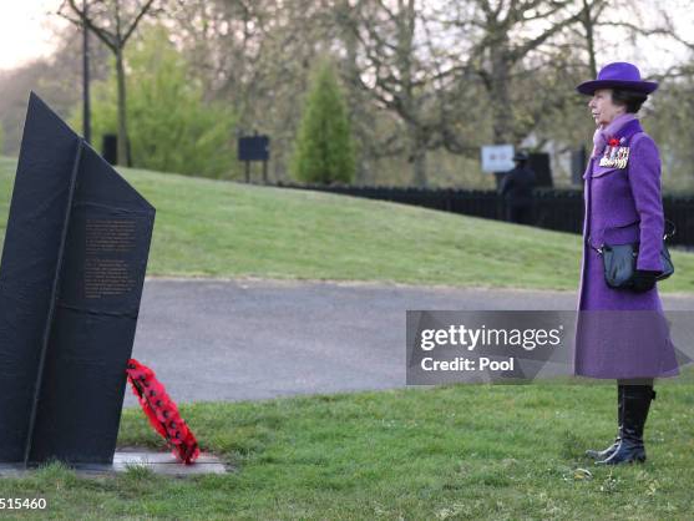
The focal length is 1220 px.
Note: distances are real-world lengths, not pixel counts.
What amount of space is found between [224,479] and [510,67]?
32.6 m

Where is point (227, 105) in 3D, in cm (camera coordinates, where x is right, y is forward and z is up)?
(-398, 4056, 516)

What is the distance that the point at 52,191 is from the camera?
611 cm

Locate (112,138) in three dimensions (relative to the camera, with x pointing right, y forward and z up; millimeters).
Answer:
(-5495, 28584, 2850)

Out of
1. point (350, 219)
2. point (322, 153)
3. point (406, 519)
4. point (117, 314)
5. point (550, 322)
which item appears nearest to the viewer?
point (406, 519)

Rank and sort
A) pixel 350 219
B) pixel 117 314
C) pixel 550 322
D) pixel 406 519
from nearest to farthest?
pixel 406 519 < pixel 117 314 < pixel 550 322 < pixel 350 219

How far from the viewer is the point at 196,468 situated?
6.29 metres

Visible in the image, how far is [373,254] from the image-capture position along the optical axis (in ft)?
60.5

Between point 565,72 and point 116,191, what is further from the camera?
point 565,72

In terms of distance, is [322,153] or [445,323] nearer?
[445,323]

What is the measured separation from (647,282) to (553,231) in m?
21.1

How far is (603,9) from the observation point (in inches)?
1333

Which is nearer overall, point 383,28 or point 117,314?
point 117,314

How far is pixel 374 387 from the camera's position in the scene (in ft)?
29.5

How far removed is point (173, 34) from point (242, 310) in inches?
1215

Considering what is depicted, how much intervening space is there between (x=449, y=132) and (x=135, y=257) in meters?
32.4

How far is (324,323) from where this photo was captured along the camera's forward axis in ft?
40.4

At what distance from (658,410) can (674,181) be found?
43.5 meters

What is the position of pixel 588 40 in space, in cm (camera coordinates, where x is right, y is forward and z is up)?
(659, 3333, 600)

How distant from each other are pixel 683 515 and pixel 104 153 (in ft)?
81.6

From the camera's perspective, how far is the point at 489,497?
5.62 m

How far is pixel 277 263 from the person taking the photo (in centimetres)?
1684

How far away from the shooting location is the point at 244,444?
266 inches
